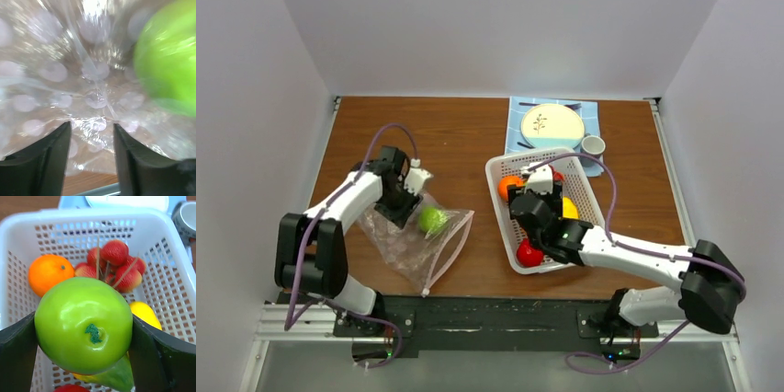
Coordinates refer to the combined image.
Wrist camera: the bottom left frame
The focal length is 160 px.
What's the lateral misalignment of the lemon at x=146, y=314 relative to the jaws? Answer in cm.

right: 9.3 centimeters

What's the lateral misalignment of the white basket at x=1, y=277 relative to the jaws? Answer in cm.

left: 10.1 centimeters

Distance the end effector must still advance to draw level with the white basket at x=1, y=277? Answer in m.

about 0.061 meters

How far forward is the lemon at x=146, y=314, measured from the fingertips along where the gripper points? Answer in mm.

about 49 millimeters

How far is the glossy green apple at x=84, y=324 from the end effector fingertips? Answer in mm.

about 51 millimeters

